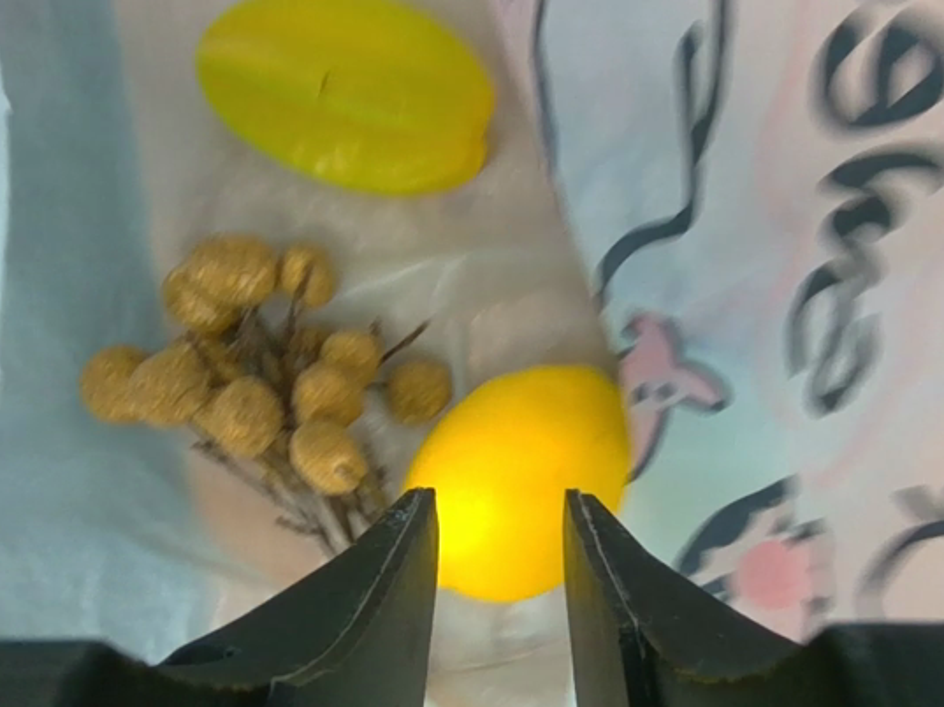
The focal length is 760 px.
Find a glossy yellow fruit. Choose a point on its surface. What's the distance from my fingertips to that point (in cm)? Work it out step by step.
Where the fingertips would meet: at (499, 506), depth ~ 14.9 cm
Glossy yellow fruit: at (347, 87), depth ~ 23.5 cm
Ahead = object depth - fingertip depth = 23.5 - 14.9 = 8.6 cm
Right of the fingertips ~ -4.8 cm
Down from the fingertips ~ -12.0 cm
Straight-line distance = sqrt(ahead**2 + right**2 + down**2) = sqrt(8.6**2 + (-4.8)**2 + (-12.0)**2) = 15.5 cm
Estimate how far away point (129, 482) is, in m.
0.294
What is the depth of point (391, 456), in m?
0.284
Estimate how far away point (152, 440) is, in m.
0.291
